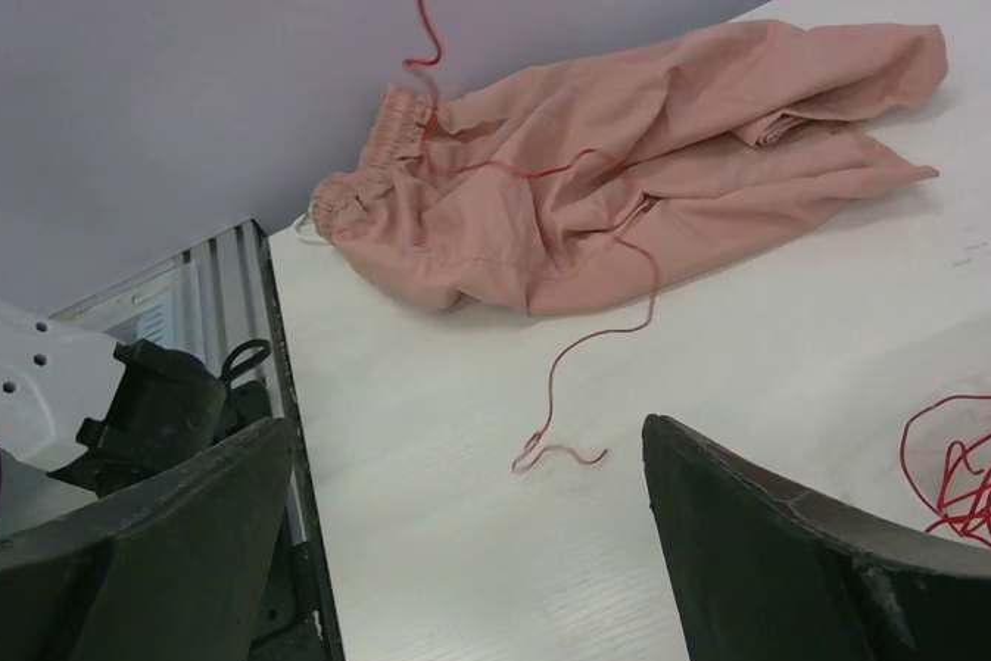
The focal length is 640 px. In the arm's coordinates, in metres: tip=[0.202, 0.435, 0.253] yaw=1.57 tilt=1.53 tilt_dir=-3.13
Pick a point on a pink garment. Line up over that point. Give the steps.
Pink garment: pixel (726, 103)
Spot straight below the gripper: (591, 650)
Error right in the picture ~ 0.150 m
Error up in the picture ~ 0.356 m
Picture right, in the arm's axes = (cos(yaw), sin(yaw)) = (cos(1.57), sin(1.57)) = (0.001, 1.000)
Picture up, in the arm's axes = (-sin(yaw), cos(yaw)) = (-1.000, 0.001)
Move = error right * picture right + error up * picture up = 0.150 * (0.001, 1.000) + 0.356 * (-1.000, 0.001) = (-0.356, 0.150) m
New position = tip + move = (0.202, 0.435) + (-0.356, 0.150) = (-0.154, 0.585) m
Length of the move = sqrt((-0.356)**2 + 0.150**2) = 0.386 m
Already lined up (within 0.02 m)? 0.386 >= 0.02, so no
